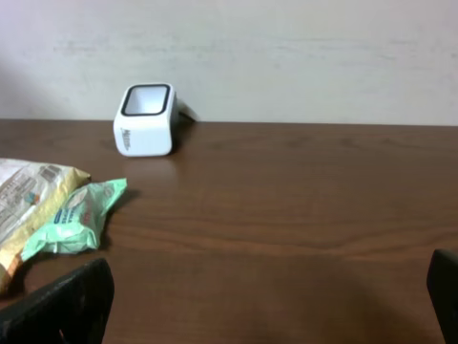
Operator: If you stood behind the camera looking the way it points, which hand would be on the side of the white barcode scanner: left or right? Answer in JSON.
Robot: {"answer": "left"}
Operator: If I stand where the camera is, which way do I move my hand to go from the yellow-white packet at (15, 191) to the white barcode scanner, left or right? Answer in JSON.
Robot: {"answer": "right"}
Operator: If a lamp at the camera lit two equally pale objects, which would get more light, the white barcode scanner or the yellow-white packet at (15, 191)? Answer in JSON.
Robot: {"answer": "the yellow-white packet"}
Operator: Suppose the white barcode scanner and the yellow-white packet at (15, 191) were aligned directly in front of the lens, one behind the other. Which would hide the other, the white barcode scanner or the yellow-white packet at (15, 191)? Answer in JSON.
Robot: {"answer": "the yellow-white packet"}
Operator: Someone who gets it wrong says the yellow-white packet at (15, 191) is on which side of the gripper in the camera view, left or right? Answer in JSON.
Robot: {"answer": "right"}
